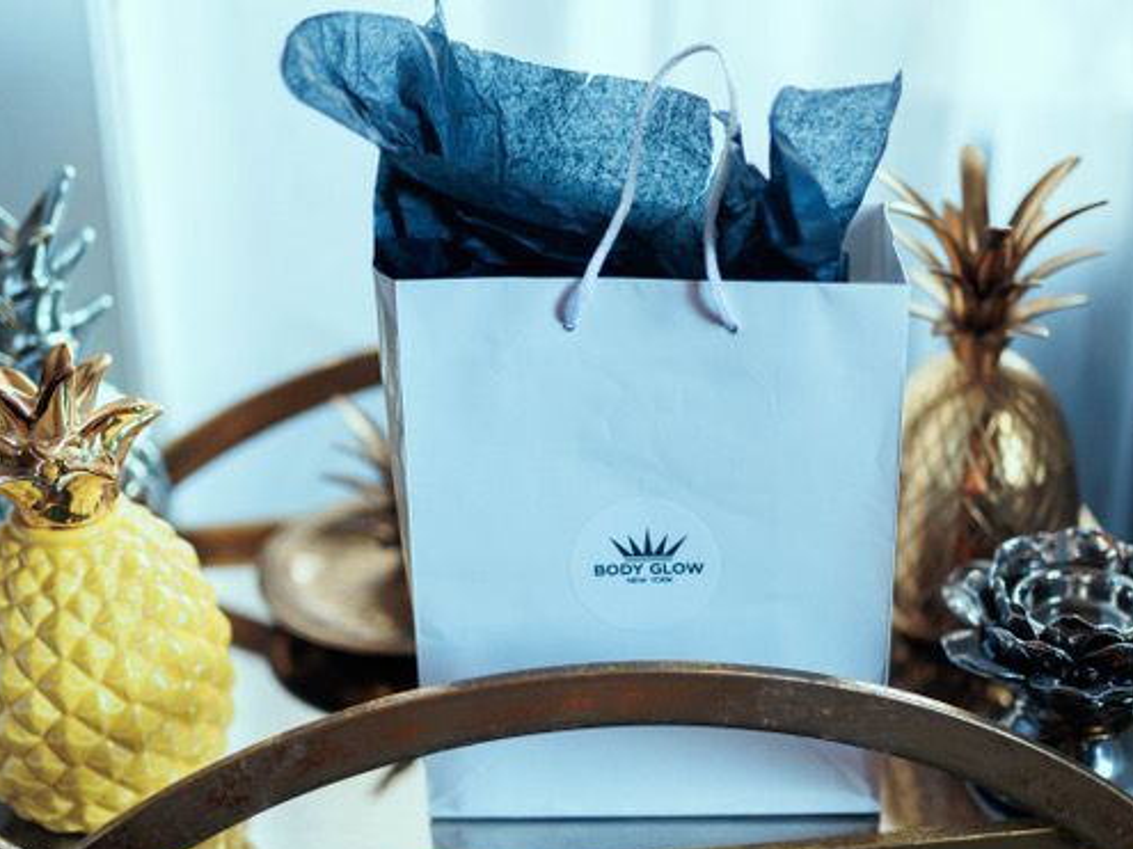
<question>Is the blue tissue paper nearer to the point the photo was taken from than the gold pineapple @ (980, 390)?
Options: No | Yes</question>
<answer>Yes</answer>
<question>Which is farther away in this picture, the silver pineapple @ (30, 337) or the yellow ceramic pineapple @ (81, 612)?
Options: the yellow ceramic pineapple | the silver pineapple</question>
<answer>the silver pineapple</answer>
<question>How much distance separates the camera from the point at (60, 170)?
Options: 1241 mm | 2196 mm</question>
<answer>1241 mm</answer>
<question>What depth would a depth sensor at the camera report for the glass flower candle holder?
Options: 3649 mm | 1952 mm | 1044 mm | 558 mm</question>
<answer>1044 mm</answer>
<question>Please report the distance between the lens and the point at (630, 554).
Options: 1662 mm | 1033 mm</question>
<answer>1033 mm</answer>
